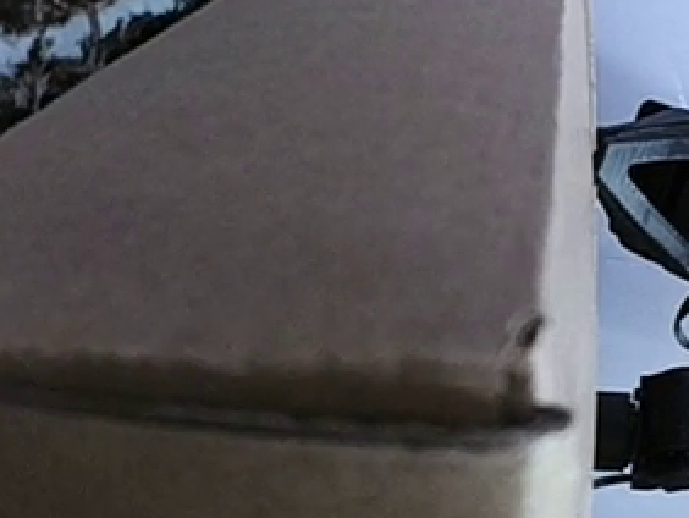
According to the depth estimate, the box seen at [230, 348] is 48 mm from the camera.
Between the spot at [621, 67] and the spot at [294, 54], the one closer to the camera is the spot at [294, 54].
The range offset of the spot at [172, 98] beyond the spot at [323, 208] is 32 mm.
